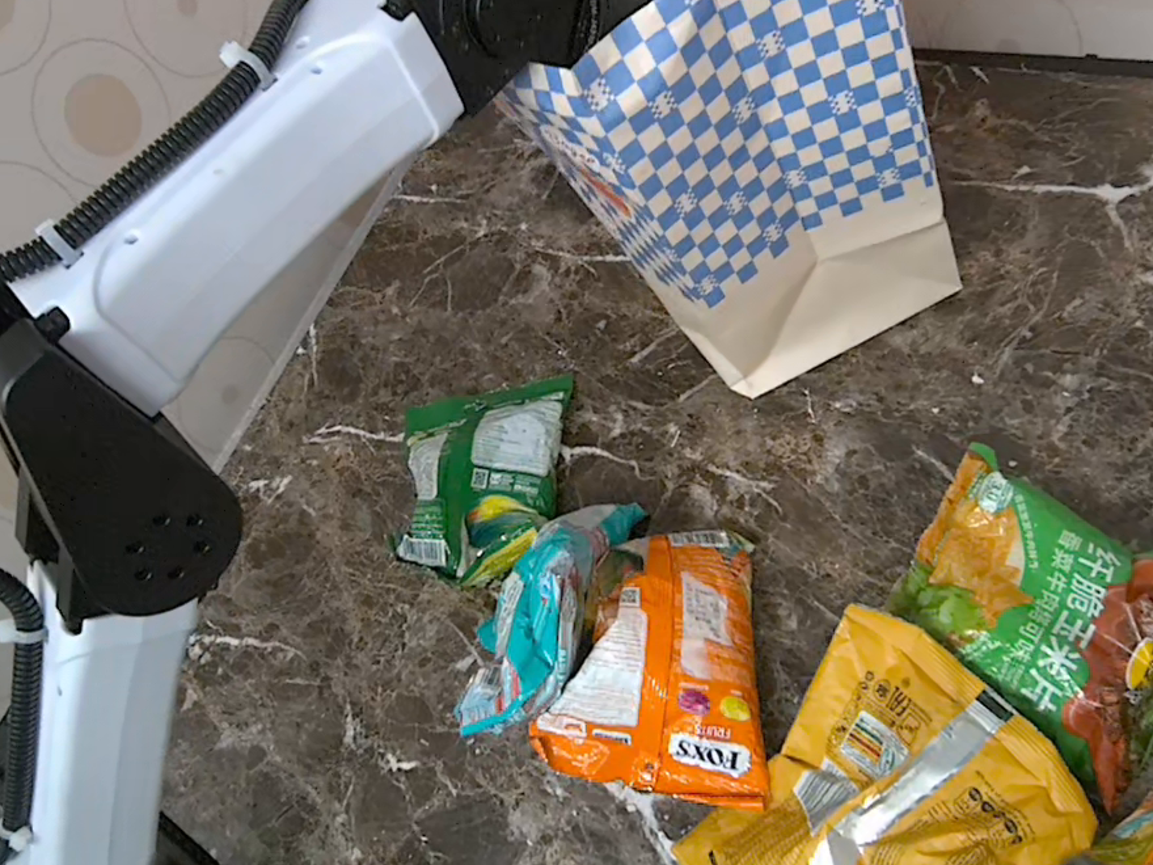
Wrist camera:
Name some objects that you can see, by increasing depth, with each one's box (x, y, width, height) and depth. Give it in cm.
orange snack bag: [531, 531, 239, 278]; 47.2 cm
blue snack bag: [456, 505, 190, 232]; 47.9 cm
green snack bag: [396, 376, 179, 210]; 60.6 cm

